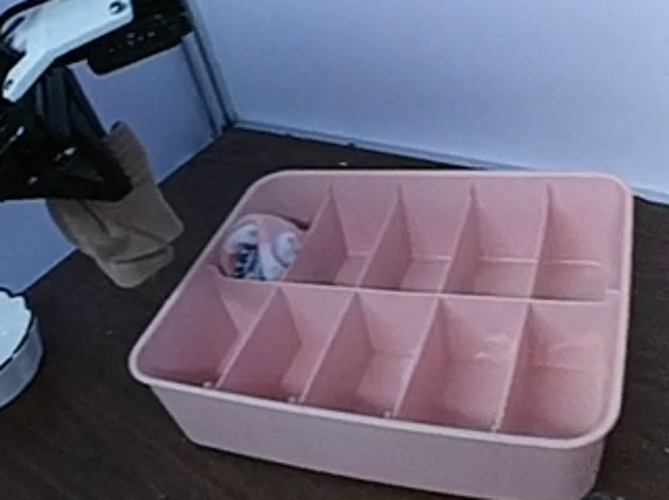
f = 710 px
The point at (482, 280) appears at a camera distance of 550 millimetres.
The point at (645, 134) is at a depth of 583 millimetres.
Measured from the camera, the point at (574, 461) is 348 millimetres away.
The point at (30, 107) lies at roughly 308 millimetres from the camera.
Measured in 3D, the distance from the point at (30, 107) to the point at (482, 280) is 367 millimetres.
The estimated depth of the point at (271, 19) from the camera is 766 millimetres.
Measured from the camera, the point at (376, 76) is 730 millimetres away.
